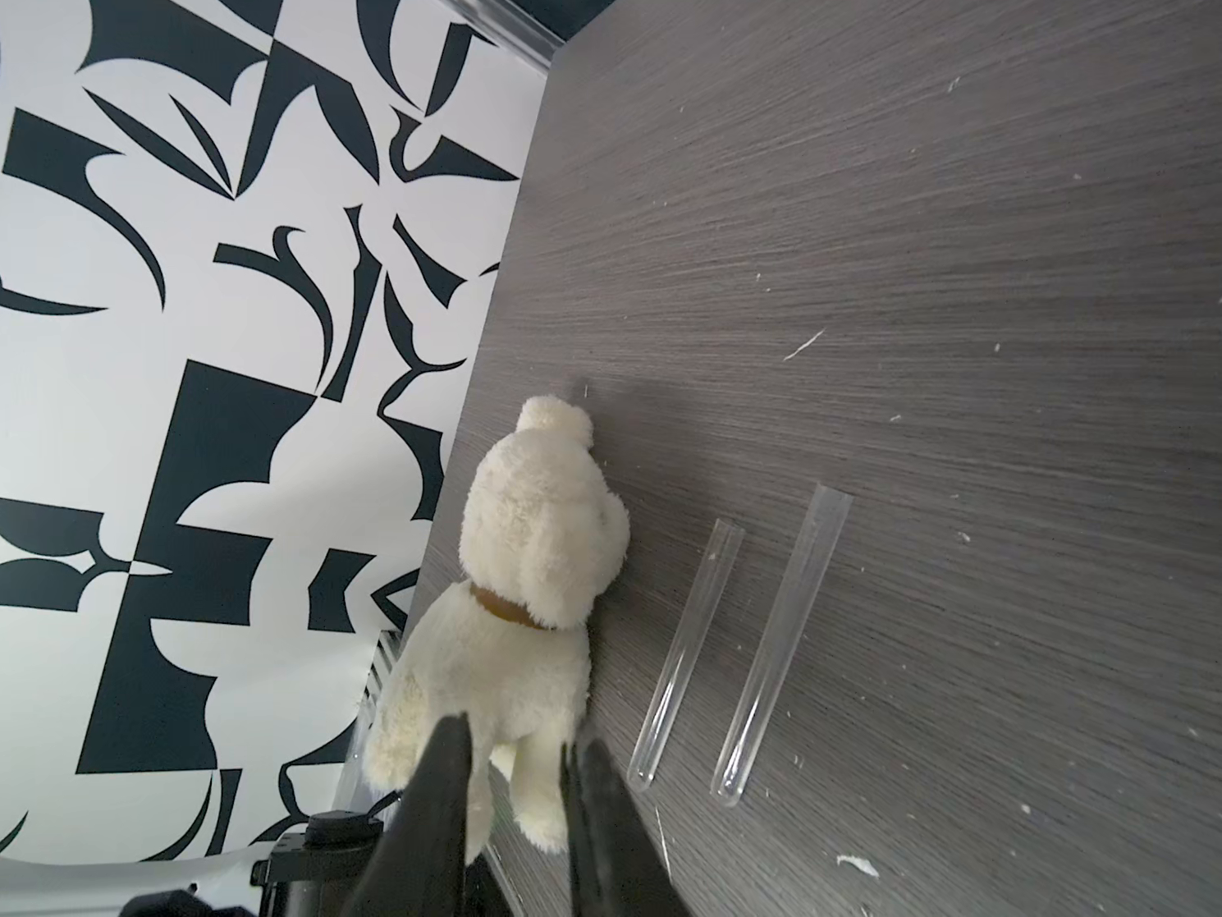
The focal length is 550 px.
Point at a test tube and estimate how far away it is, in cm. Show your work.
Position in the image: (827, 511)
Edges: (719, 799), (835, 490)
Size in the image = sqrt((835 - 719)**2 + (799 - 490)**2) = 330 px
Real size ~ 15.4 cm
Distance = focal length * real size / size in the image = 550 * 15.4 / 330 = 25.7 cm
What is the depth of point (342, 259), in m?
0.634
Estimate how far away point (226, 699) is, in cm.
63.2
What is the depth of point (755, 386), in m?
0.314
